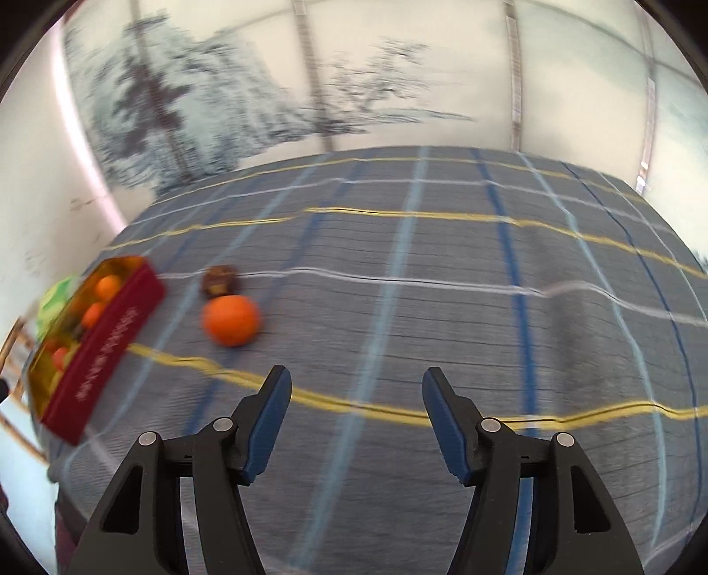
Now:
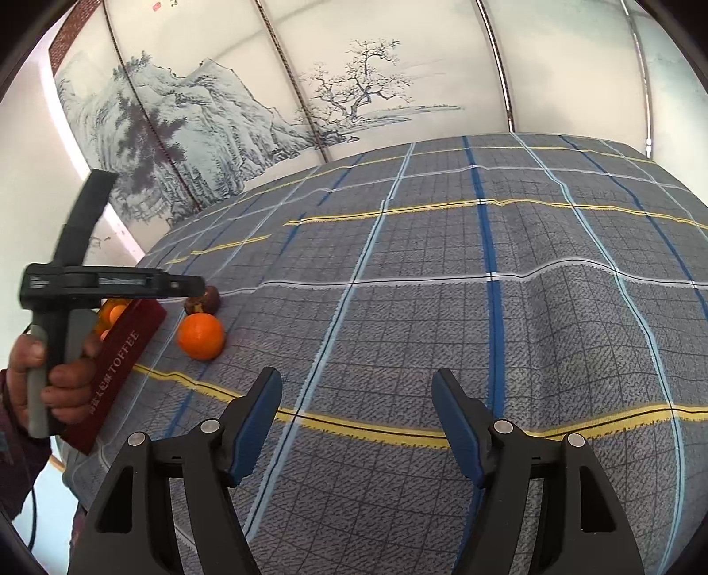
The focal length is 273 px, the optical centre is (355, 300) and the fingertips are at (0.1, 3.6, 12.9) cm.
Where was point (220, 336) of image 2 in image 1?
[256, 322]
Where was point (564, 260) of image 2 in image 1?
[575, 283]
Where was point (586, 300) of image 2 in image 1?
[591, 318]
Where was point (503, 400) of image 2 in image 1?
[533, 392]
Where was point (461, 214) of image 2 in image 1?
[484, 228]
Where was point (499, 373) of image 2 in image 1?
[528, 370]
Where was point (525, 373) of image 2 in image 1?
[548, 371]
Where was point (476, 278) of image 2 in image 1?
[504, 290]
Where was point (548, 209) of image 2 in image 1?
[559, 236]
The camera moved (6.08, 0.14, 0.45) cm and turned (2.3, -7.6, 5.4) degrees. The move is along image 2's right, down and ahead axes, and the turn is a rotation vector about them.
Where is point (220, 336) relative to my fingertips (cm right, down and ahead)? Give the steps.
Match in image 1: (256, 322)
Lens distortion: too large to triangulate
Depth by eye ≈ 19.7 cm
Right of the camera ≈ -10.7 cm
Down from the camera ≈ 2.9 cm
Offset = (right, down, depth) - fingertips = (-10.7, 2.9, 19.7) - (0.1, 3.6, 12.9) = (-10.8, -0.7, 6.8) cm
Is that point where the fingertips would close? no
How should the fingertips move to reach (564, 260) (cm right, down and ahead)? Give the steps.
Match in image 1: (575, 283)
Lens distortion: too large to triangulate
Depth by eye ≈ 15.2 cm
Right of the camera ≈ 15.1 cm
Down from the camera ≈ -2.9 cm
Offset = (right, down, depth) - fingertips = (15.1, -2.9, 15.2) - (0.1, 3.6, 12.9) = (15.0, -6.5, 2.3) cm
Is that point where the fingertips would close? no
